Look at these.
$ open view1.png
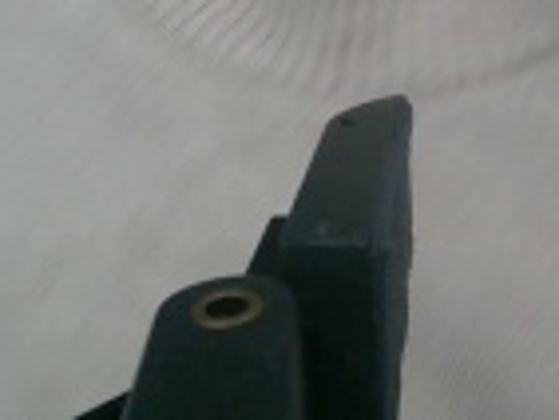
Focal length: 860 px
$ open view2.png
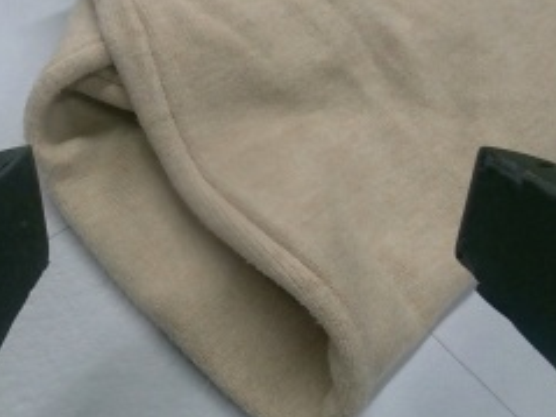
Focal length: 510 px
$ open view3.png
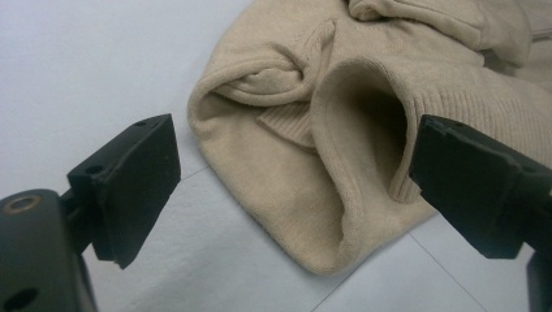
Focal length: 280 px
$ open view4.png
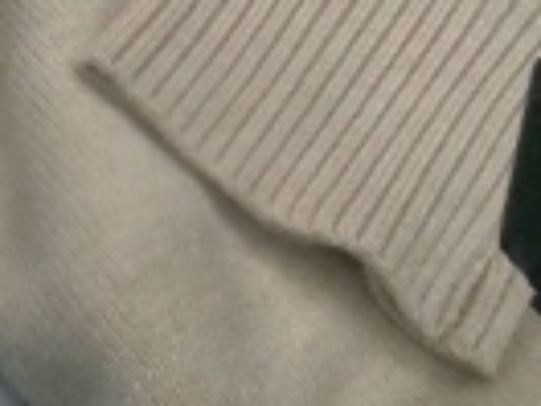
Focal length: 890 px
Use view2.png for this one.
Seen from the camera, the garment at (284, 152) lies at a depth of 170 millimetres.
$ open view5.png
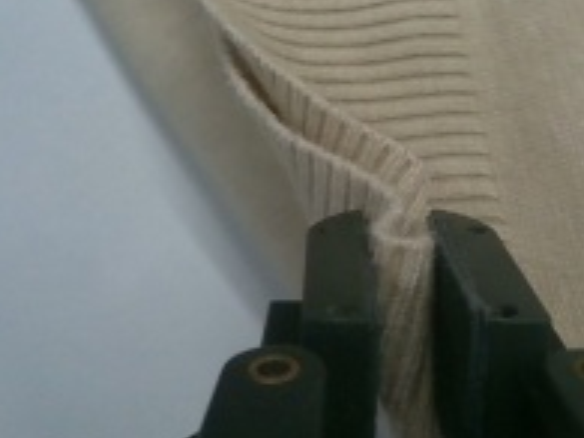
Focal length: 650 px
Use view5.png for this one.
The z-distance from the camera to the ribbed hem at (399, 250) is 103 millimetres.
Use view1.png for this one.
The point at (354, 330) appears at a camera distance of 77 millimetres.
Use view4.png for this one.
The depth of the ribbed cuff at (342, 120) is 149 millimetres.
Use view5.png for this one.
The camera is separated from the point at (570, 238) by 156 millimetres.
